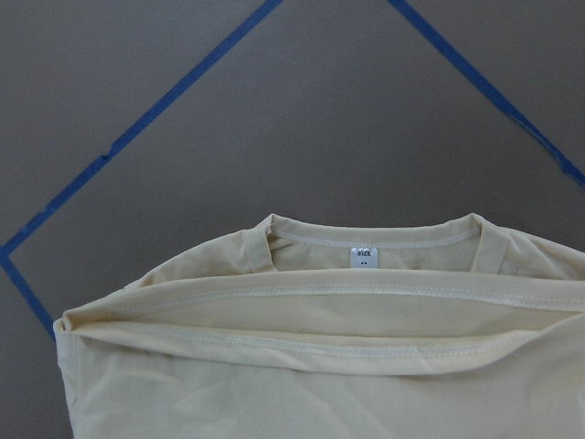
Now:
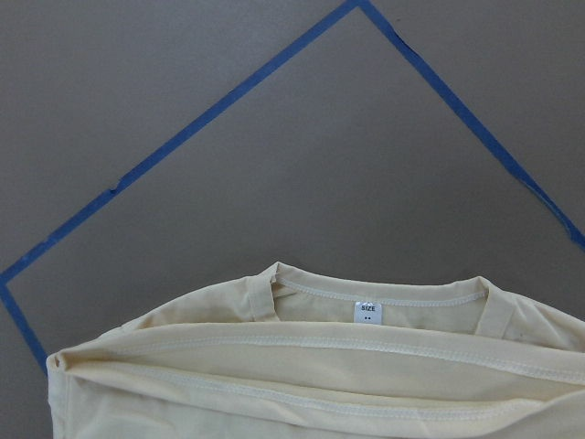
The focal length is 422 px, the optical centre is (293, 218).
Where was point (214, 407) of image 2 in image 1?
[219, 358]
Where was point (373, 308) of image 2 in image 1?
[369, 253]
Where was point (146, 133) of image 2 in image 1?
[133, 96]
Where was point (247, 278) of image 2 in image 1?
[242, 231]
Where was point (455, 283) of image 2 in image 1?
[449, 222]
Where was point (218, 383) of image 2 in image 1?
[222, 335]
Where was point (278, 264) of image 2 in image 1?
[272, 216]
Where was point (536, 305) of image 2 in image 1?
[530, 238]
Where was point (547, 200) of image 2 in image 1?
[537, 134]
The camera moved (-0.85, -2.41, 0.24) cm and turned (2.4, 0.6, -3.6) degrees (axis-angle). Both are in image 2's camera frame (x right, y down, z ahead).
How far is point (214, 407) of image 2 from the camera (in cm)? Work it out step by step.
Match in image 1: (219, 358)
Lens distortion: small
Corrected for the turn = (219, 358) rotated by (-2.4, -0.6, 3.6) degrees = (204, 373)
Parallax in y = 373 - 407 = -34 px
Pixels from centre = 373 - 218 = 155 px
Depth = (focal length * move down - pixels from centre * move ahead) / parallax = (422 * (-2.41) - 155 * 0.24) / (-34) = (-1017.02 - 37.2) / (-34) = -1054.22 / (-34) = 31.0 cm
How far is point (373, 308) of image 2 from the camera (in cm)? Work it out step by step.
Match in image 1: (369, 253)
Lens distortion: small
Corrected for the turn = (369, 253) rotated by (-2.4, -0.6, 3.6) degrees = (362, 275)
Parallax in y = 275 - 308 = -33 px
Pixels from centre = 275 - 218 = 57 px
Depth = (focal length * move down - pixels from centre * move ahead) / parallax = (422 * (-2.41) - 57 * 0.24) / (-33) = (-1017.02 - 13.68) / (-33) = -1030.7 / (-33) = 31.2 cm
